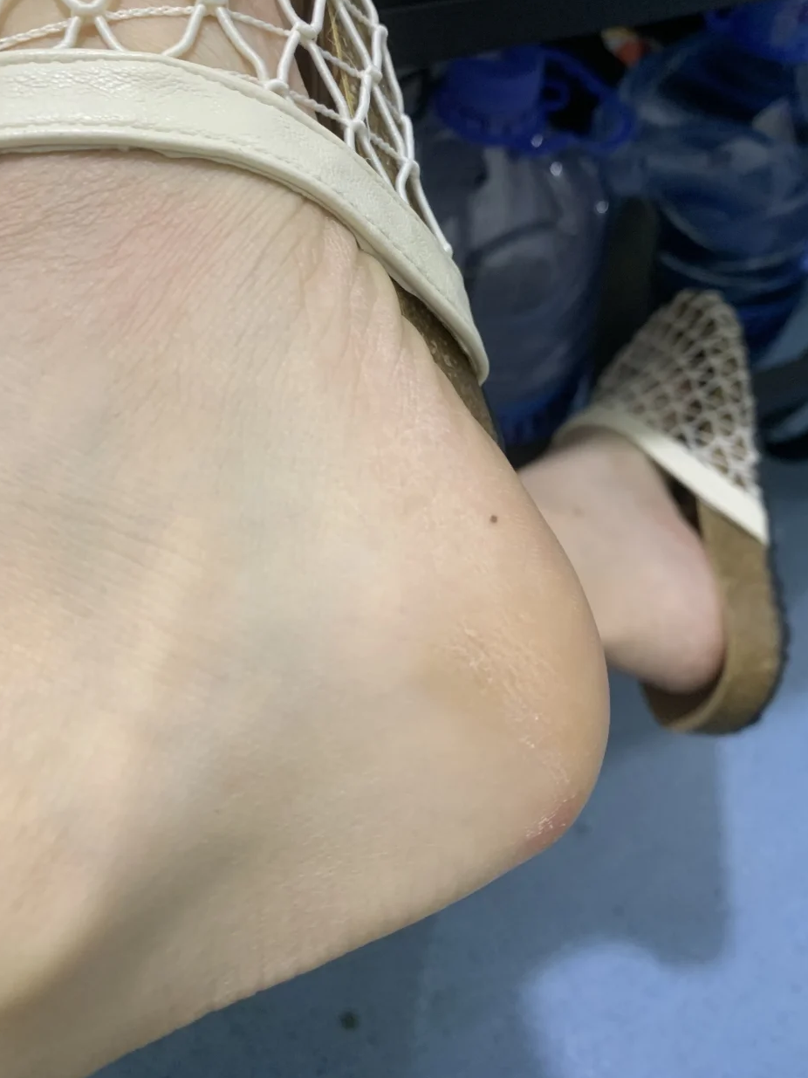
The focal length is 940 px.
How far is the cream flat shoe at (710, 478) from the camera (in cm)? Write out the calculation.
Opposite edges: (659, 308), (719, 735)
Actual span across the view ≈ 24.1 cm
Apparent span = sqrt((719 - 659)^2 + (735 - 308)^2) = 431 px
Distance from the camera = focal length * actual span / apparent span = 940 * 24.1 / 431 = 52.6 cm
